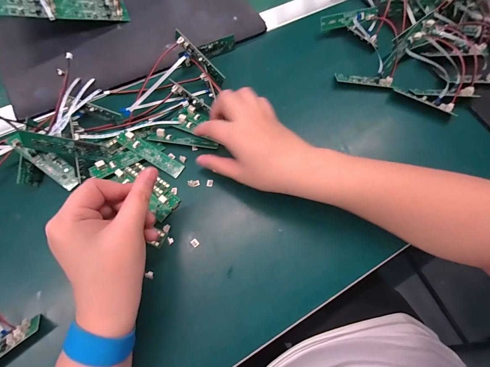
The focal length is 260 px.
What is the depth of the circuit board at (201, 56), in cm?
33.5
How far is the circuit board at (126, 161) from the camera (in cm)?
29.8
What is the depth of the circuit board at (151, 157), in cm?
30.5
